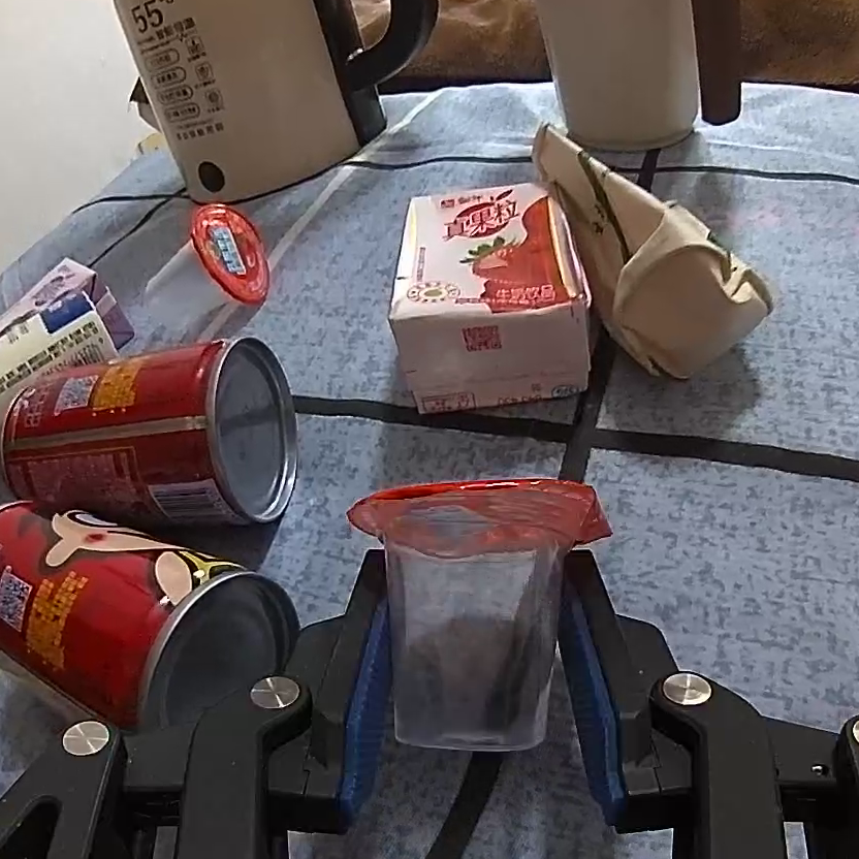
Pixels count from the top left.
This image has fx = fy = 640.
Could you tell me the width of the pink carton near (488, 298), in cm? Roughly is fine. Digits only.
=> 5
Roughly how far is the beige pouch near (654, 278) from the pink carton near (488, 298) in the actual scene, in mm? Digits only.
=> 44
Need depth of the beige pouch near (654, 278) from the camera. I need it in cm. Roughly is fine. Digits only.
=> 16
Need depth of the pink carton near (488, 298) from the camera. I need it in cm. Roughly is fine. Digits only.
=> 17
